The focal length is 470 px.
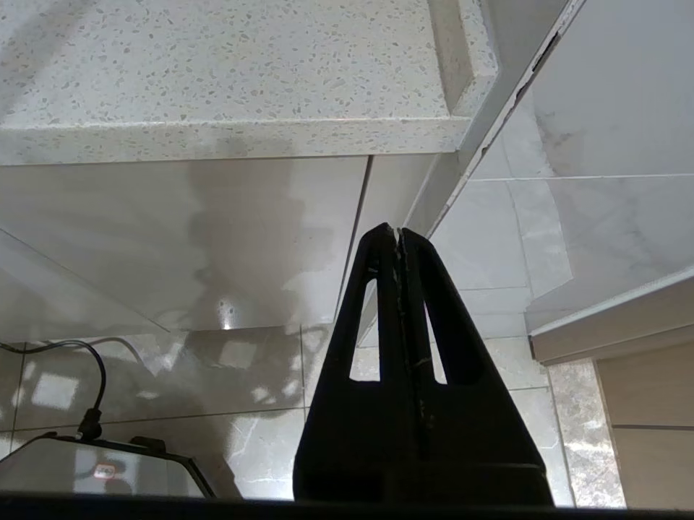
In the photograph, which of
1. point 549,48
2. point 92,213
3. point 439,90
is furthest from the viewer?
point 92,213

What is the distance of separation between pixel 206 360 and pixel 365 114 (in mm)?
904

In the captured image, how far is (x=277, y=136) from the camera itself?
0.955ft

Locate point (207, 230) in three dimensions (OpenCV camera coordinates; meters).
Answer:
(-0.148, -0.031, 0.499)

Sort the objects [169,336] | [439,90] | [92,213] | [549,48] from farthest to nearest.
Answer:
[169,336]
[92,213]
[439,90]
[549,48]

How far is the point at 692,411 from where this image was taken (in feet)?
3.11

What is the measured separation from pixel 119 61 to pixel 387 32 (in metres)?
0.17

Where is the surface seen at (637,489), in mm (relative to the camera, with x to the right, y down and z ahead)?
(729, 575, 1146)

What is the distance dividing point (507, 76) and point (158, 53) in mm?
207

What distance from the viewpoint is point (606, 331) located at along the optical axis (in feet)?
2.98

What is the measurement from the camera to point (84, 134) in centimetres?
27.5

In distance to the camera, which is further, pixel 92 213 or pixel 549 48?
pixel 92 213

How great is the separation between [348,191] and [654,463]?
1116mm

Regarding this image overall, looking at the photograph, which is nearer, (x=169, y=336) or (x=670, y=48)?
(x=670, y=48)

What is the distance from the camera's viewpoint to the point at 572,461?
1.18 m

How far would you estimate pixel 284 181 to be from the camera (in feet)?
1.30

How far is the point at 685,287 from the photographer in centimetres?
70.9

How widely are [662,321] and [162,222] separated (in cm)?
78.7

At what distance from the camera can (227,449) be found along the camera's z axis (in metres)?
1.03

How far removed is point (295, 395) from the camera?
3.532 ft

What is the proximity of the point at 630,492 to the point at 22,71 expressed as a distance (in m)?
1.47

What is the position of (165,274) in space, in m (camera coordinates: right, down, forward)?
(-0.246, 0.020, 0.634)

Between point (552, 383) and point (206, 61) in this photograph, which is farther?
point (552, 383)
